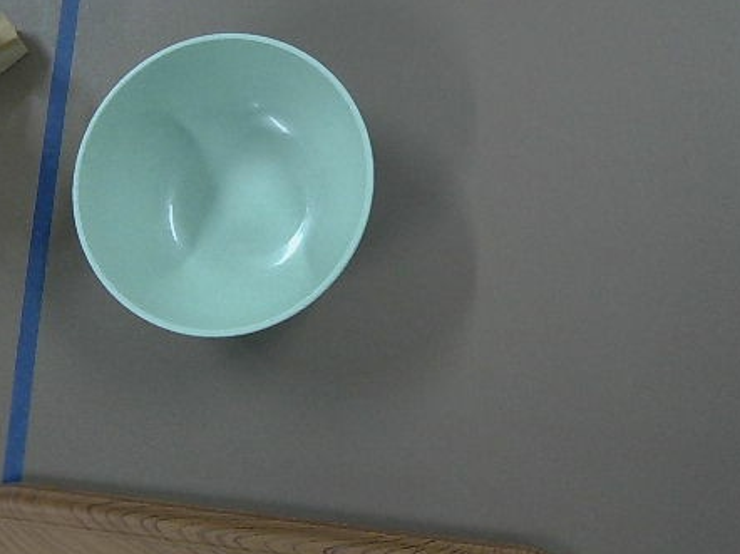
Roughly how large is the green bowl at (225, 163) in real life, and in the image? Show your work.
True size ~ 13.3 cm
Opposite edges: (223, 34), (223, 335)
Apparent size = 335 - 34 = 301 px
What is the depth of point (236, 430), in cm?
37.3
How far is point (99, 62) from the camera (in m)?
0.416
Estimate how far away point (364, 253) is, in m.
0.382
